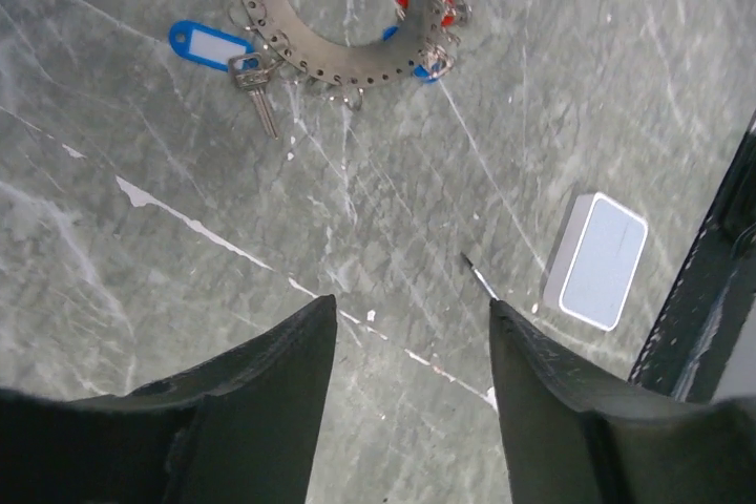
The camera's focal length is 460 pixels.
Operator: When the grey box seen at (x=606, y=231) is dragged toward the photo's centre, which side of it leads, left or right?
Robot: left
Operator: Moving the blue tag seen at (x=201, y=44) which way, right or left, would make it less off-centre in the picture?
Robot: right
